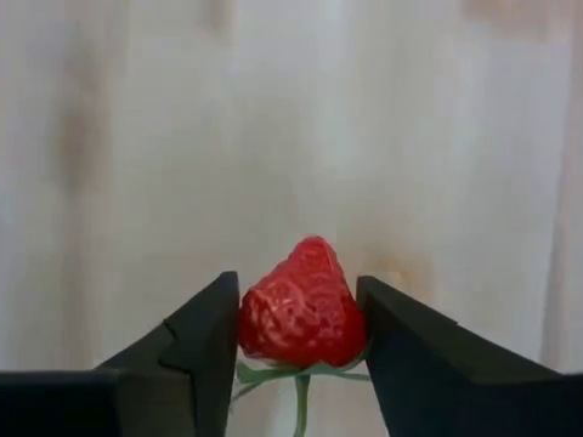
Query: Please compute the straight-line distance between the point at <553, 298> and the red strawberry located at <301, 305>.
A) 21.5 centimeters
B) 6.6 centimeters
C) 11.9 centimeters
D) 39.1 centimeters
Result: C
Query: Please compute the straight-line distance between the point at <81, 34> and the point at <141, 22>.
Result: 2.4 centimeters
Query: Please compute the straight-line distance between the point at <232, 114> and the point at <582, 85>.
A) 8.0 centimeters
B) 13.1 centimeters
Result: B
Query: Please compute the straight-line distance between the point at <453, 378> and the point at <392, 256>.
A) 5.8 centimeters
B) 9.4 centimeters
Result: B
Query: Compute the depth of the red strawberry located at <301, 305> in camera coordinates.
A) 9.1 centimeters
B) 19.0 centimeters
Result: A
